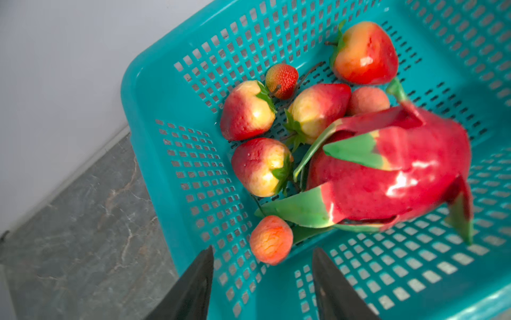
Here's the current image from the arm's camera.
Sweeping your eyes across this photo in one direction, from which side, left or right, should you start so that the small orange fruit seen at (x=271, y=239) is seen before the large red fruit seen at (x=392, y=171)?
left

Suppose the large red fruit seen at (x=392, y=171) is dragged straight away from the small orange fruit seen at (x=271, y=239). Which way does it move in the camera's view, left or right?
right

Sweeping a ruler's edge top-to-bottom across the picture, which object does it meet first, the large red fruit seen at (x=392, y=171) or the small orange fruit seen at (x=271, y=239)?
the large red fruit

